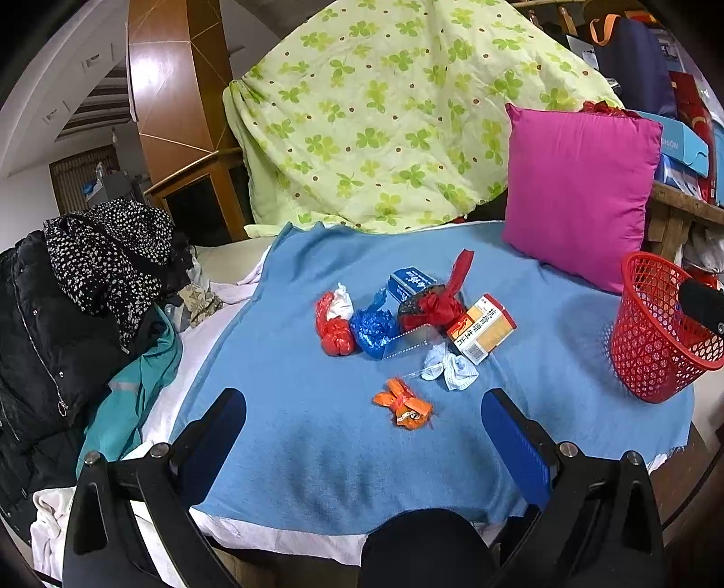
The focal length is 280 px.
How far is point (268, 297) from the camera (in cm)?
69.6
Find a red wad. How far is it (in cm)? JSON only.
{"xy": [441, 301], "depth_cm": 36.7}
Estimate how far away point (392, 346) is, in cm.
41.3
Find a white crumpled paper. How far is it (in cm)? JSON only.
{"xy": [448, 369], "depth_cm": 34.2}
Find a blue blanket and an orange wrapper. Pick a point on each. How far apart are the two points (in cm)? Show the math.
Blue blanket: at (317, 452), depth ~ 31.9 cm
Orange wrapper: at (403, 404), depth ~ 32.8 cm
Gap across the image ~ 12.7 cm
Depth gap = 32.8 - 31.9 = 0.9 cm
Straight-line distance = sqrt(gap across the image**2 + depth gap**2) = sqrt(12.7**2 + 0.9**2) = 12.7 cm
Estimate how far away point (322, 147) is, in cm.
96.3
